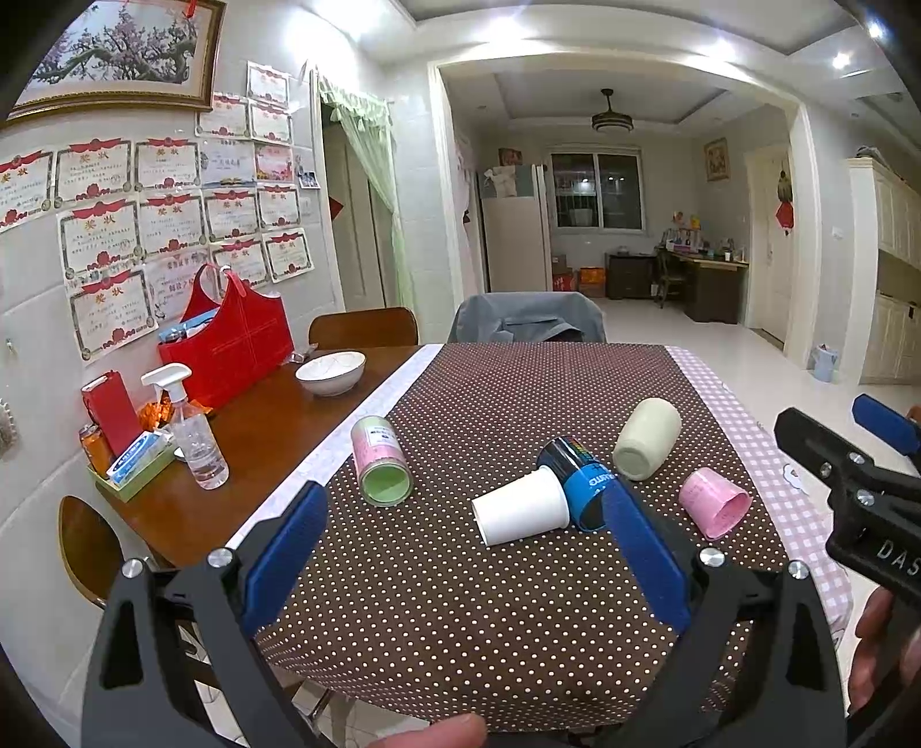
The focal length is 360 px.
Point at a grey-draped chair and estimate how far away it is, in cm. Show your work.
Pixel: (527, 317)
Edges: (454, 317), (603, 317)
Size in the image = 603 - 454 = 149 px
True size ≈ 49.9 cm
Distance = focal length × true size / size in the image = 360 × 49.9 / 149 = 120.6 cm
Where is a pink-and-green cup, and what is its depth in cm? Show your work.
Pixel: (381, 469)
Edges: (355, 470), (402, 451)
Size in the image = √((402 - 355)² + (470 - 451)²) = 51 px
True size ≈ 6.4 cm
Distance = focal length × true size / size in the image = 360 × 6.4 / 51 = 45.2 cm
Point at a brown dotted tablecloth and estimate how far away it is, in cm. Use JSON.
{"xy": [461, 605], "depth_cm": 28.6}
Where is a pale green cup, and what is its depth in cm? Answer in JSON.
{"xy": [648, 441], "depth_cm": 38.5}
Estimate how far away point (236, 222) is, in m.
0.966
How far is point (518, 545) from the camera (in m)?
0.347
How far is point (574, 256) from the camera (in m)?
4.692
